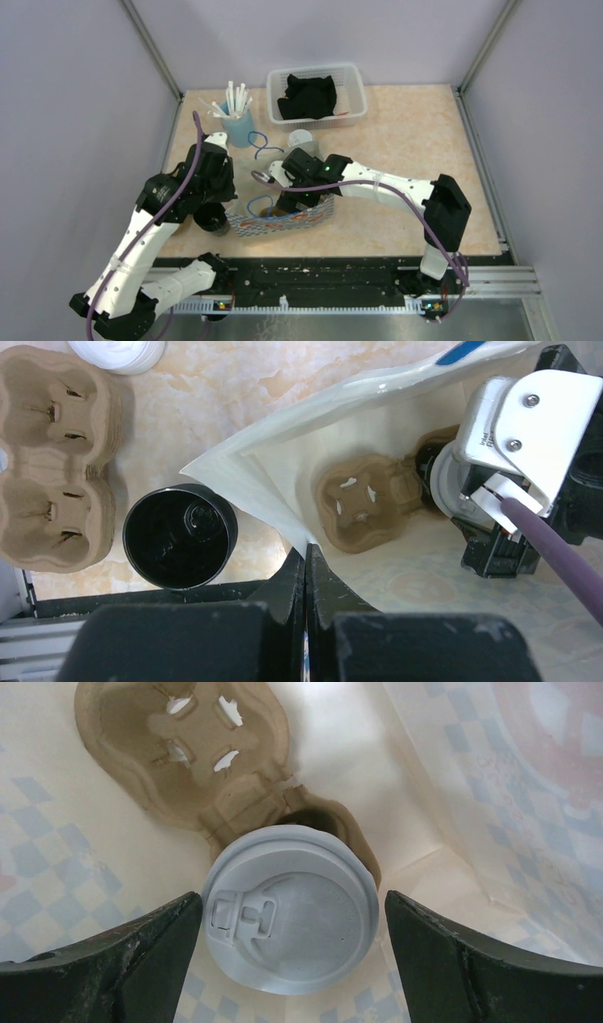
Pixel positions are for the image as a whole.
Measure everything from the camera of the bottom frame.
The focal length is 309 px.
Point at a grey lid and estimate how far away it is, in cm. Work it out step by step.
Pixel: (290, 908)
Edge pixels: (203, 909), (378, 909)
Size in the image = 378 - 203 = 175 px
Real size ≈ 8.1 cm
Distance = focal length * real size / size in the image = 309 * 8.1 / 175 = 14.3 cm
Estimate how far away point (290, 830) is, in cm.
13.8
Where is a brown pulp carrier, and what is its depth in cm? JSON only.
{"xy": [178, 752], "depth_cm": 21.6}
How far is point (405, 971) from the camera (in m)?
0.12
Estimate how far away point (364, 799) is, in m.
0.24
